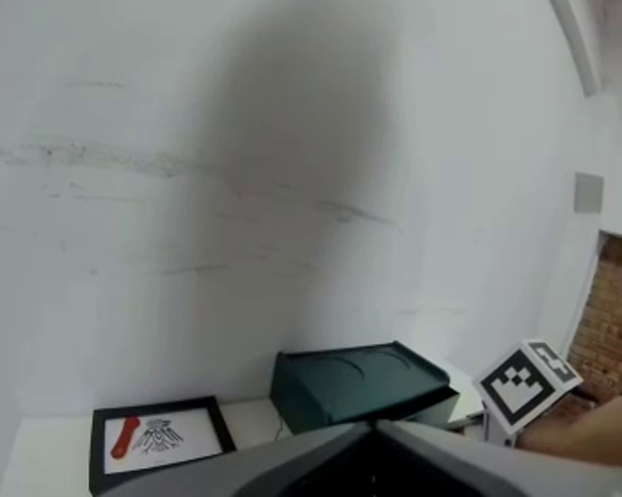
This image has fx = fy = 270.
Q: Give me the depth of the spot at pixel (381, 389). Report lengths in mm. Just the number.
A: 318
Q: Straight-line distance, the spot at pixel (381, 389) to the spot at pixel (221, 174) in mm? Just the number.
A: 332
Q: Please verify whether the lens is less than 400 millimeters from the spot at pixel (221, 174). (yes/no)
A: Yes
